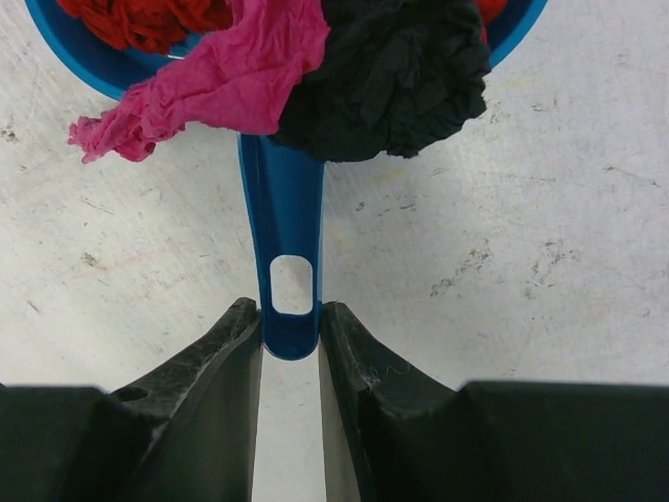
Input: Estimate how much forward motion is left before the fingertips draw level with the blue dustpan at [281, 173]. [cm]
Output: ~1.1 centimetres
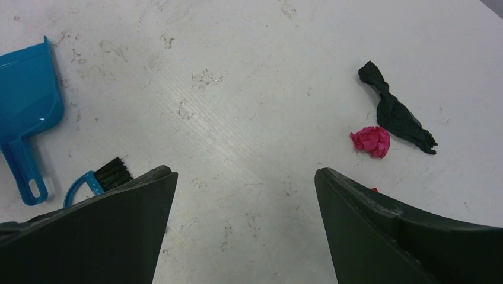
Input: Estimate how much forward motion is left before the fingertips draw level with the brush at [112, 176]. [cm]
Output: ~7.5 centimetres
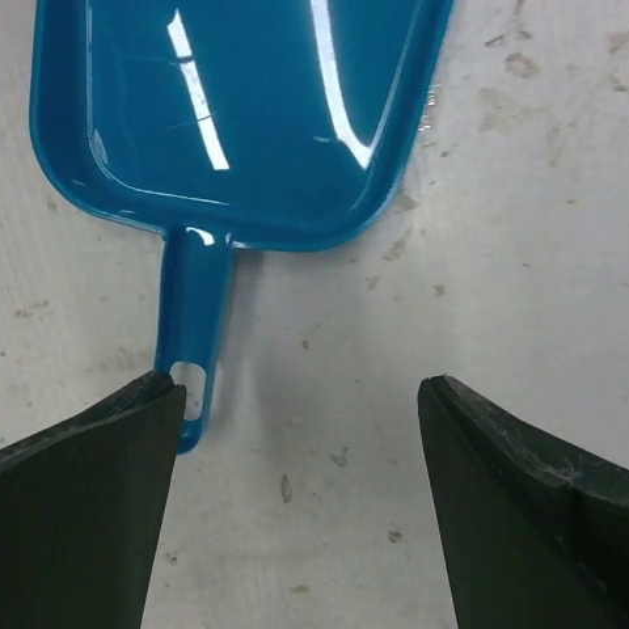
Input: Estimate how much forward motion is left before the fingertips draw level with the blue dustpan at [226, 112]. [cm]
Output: ~9.0 centimetres
